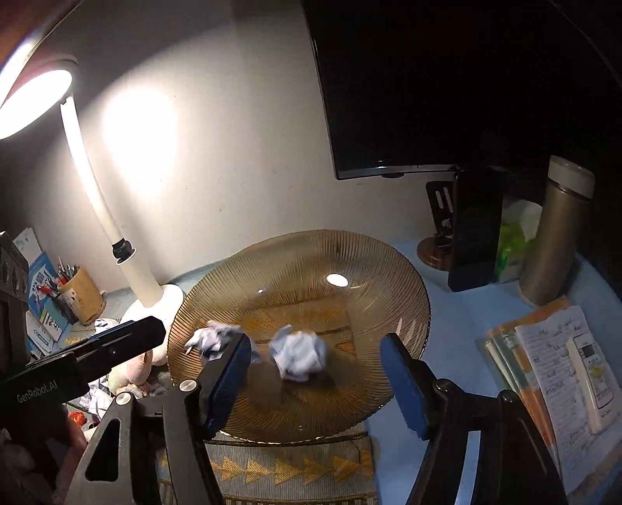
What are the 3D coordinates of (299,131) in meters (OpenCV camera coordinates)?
(-0.020, -0.200, 0.288)

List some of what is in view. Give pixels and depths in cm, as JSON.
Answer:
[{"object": "blue table", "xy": [459, 349], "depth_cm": 22.6}]

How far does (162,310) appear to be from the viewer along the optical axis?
0.346 meters

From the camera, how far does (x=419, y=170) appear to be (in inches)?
8.71

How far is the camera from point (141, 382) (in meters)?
0.198

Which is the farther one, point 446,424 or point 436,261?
point 436,261

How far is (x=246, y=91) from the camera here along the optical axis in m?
0.245

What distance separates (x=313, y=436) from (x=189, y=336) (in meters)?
0.184

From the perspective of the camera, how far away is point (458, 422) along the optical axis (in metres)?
0.052

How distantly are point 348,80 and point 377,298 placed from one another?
237 millimetres

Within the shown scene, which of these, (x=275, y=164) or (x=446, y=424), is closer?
(x=446, y=424)

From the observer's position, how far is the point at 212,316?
28.6cm

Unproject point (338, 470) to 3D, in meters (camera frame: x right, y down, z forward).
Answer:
(0.021, 0.169, 0.157)

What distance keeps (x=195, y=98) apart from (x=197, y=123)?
0.137 ft

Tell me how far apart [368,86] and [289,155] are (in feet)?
0.542

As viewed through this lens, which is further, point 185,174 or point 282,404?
point 185,174

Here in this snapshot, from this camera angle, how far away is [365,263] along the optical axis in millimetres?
298

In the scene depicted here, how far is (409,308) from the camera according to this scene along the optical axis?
0.215 meters
